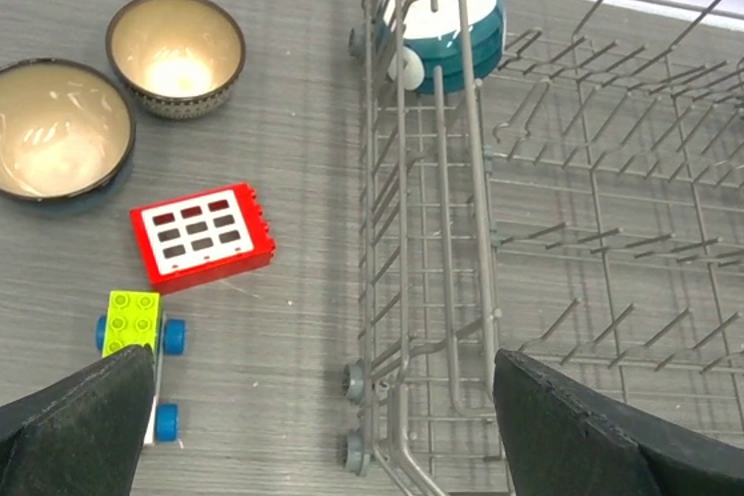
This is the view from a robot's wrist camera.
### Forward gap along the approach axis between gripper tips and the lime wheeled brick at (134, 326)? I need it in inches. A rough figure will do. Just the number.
6

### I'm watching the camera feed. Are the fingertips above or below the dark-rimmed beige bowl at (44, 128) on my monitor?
below

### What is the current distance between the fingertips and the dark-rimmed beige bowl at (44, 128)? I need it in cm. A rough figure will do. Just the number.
40

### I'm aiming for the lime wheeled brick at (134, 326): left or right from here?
left

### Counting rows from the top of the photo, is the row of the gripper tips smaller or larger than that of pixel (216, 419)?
smaller

